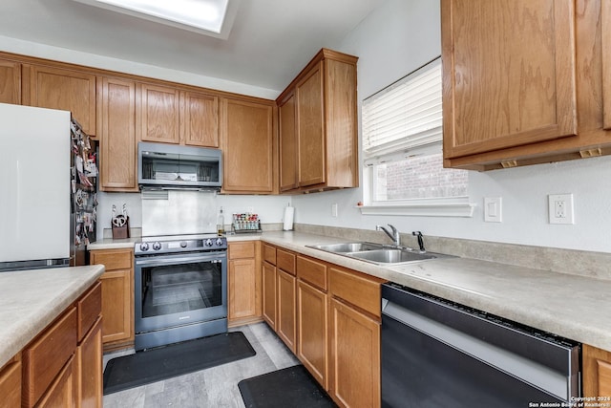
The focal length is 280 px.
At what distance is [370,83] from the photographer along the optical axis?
2.20m

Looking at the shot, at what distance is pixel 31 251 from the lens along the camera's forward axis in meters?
1.58

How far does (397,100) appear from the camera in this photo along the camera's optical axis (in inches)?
77.8

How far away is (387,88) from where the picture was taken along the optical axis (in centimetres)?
203

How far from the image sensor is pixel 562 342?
67 centimetres

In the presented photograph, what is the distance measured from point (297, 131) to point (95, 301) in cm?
200

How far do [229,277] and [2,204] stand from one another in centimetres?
167

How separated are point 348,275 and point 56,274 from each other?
130 cm

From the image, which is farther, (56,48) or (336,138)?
(56,48)

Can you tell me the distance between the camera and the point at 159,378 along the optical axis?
1989mm

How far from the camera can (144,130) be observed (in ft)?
9.05

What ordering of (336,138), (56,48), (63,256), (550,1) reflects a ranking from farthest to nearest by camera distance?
(56,48)
(336,138)
(63,256)
(550,1)

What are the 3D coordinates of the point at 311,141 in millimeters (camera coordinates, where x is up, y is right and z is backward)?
(536, 54, -2441)

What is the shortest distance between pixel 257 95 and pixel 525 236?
3219mm

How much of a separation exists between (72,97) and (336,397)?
317cm

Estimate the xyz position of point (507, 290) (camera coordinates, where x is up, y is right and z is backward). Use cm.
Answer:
(-27, 63, -88)

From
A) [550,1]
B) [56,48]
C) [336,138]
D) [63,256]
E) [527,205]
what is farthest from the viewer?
[56,48]

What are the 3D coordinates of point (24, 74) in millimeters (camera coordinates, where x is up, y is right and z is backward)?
(1092, -2364, -2377)

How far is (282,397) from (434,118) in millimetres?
1953

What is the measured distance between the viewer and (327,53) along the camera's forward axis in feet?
7.25

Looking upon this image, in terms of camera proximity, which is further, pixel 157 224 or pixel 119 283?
pixel 157 224

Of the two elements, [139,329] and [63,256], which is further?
[139,329]

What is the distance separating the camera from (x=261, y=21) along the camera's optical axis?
2.31 m
